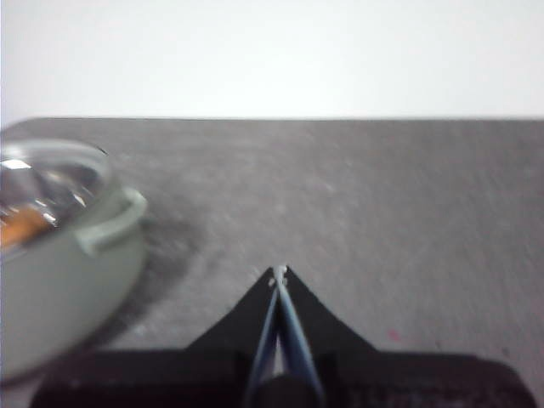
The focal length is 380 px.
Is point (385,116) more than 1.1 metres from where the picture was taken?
No
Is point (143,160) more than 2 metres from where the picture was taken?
No
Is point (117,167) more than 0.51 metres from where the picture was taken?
Yes
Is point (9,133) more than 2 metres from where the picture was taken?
No
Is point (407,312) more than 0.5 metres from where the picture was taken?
No
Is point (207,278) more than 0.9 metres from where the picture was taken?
No
